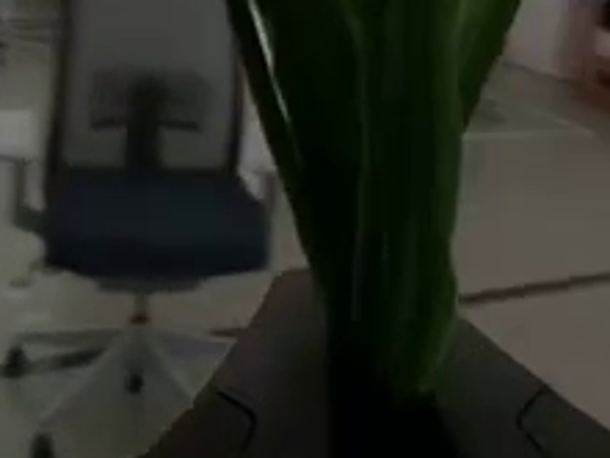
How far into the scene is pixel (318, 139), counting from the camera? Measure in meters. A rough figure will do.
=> 0.1 meters.
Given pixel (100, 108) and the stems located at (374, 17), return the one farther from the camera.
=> Pixel (100, 108).
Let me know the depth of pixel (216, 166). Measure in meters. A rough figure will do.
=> 2.2 meters.
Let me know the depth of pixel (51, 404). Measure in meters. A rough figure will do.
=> 2.1 meters.
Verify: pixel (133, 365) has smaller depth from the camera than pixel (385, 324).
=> No.
